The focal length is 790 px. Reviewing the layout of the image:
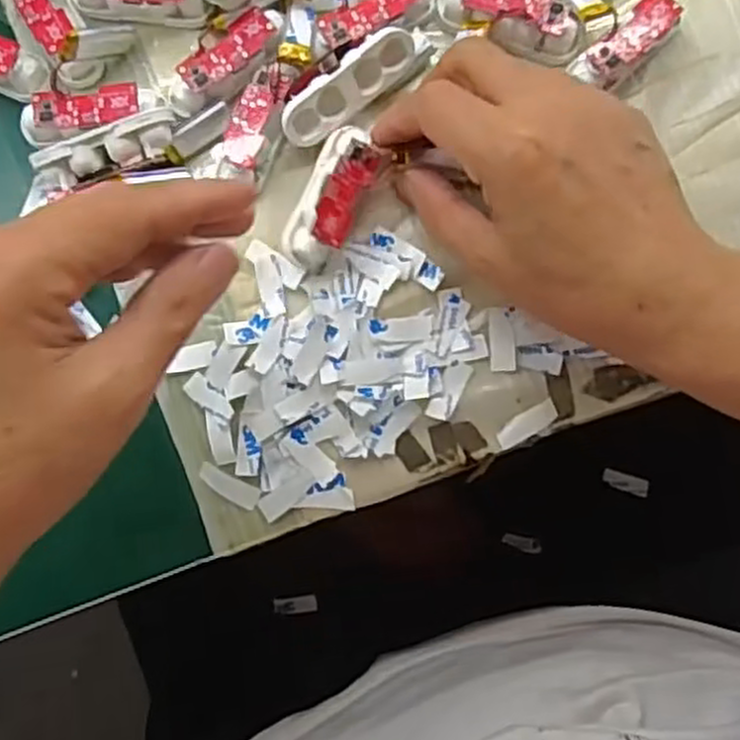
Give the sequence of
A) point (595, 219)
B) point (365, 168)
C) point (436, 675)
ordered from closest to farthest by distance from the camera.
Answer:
point (595, 219) < point (365, 168) < point (436, 675)

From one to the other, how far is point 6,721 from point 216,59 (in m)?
0.982

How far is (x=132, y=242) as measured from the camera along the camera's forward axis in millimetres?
215

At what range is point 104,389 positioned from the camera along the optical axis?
208mm

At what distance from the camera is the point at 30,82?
1.080 feet

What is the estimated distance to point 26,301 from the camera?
0.636 ft

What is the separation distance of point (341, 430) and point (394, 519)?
29.4cm

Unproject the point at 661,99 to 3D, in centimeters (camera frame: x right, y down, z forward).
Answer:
(12.7, -12.0, 35.0)

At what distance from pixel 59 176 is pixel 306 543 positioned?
356 mm

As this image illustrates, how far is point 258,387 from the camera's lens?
0.329 metres

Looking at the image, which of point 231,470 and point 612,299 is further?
point 231,470

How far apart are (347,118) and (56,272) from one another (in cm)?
17.2

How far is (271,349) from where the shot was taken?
33.1 cm

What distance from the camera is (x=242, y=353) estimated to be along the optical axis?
0.332 m

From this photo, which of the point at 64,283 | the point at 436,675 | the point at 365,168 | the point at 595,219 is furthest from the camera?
the point at 436,675

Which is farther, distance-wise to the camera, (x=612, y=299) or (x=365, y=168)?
(x=365, y=168)

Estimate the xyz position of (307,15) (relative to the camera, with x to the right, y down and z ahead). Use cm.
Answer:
(-2.7, -15.0, 32.8)

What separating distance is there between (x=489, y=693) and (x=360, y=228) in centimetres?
23.0

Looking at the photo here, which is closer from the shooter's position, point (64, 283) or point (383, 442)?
point (64, 283)

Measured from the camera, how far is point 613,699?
1.225ft

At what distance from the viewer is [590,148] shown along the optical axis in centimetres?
27.2

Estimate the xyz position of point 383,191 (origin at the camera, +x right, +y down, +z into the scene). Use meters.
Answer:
(0.005, -0.078, 0.342)

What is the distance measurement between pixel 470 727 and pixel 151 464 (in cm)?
19.3
